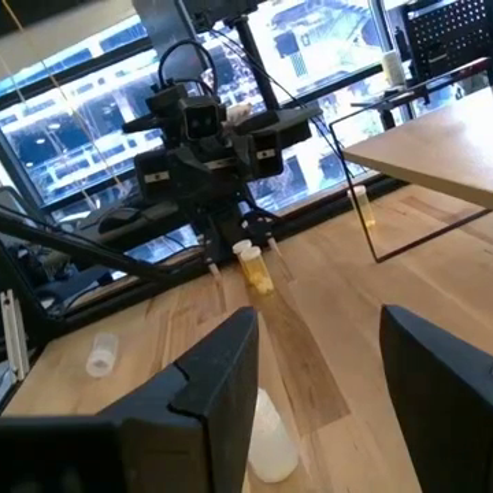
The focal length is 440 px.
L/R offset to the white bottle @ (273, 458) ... 1.8 centimetres left.
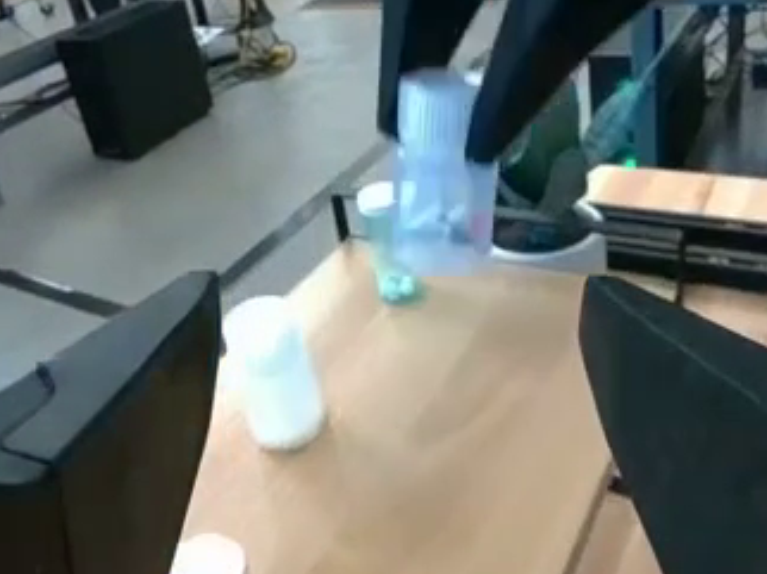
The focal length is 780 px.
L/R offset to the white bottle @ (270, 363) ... 4.2 centimetres left.
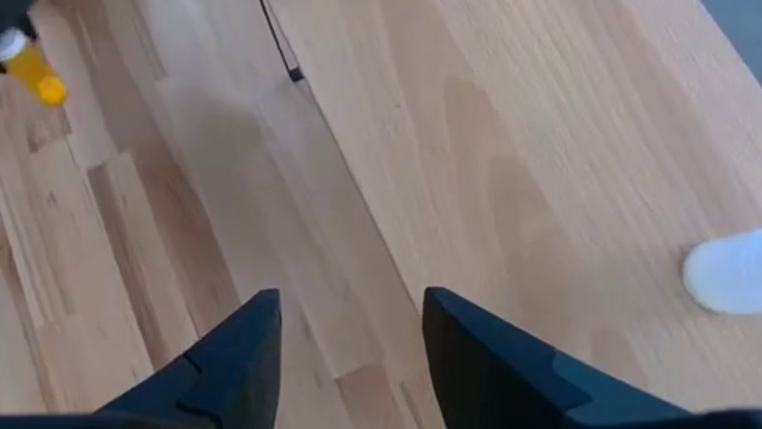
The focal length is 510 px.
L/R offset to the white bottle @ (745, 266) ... 15.5 centimetres right.
